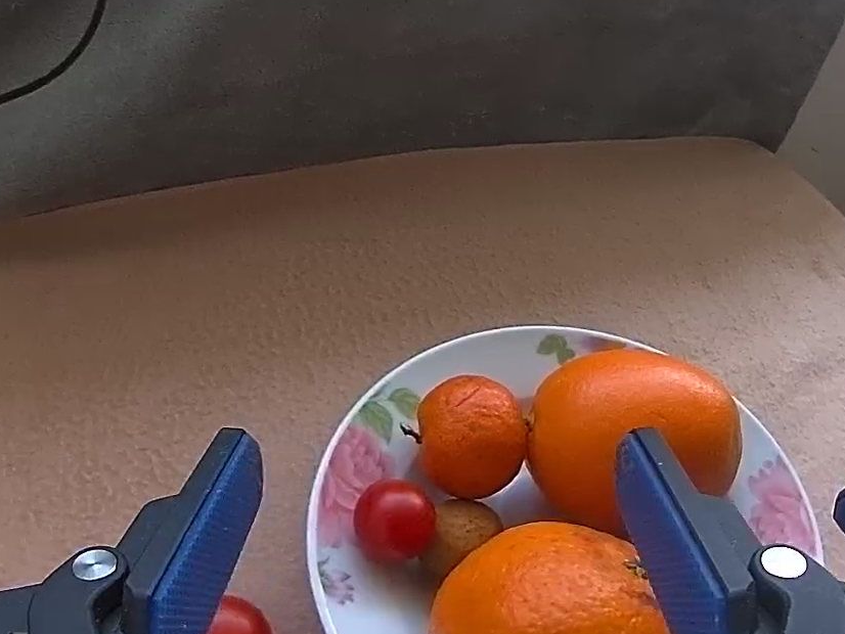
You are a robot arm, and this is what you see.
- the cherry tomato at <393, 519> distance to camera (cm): 17.4
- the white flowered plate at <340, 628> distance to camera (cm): 15.2
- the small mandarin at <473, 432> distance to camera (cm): 19.0
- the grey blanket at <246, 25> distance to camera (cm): 24.9
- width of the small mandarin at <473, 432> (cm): 3.5
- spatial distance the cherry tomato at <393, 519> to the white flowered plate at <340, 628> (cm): 3.6
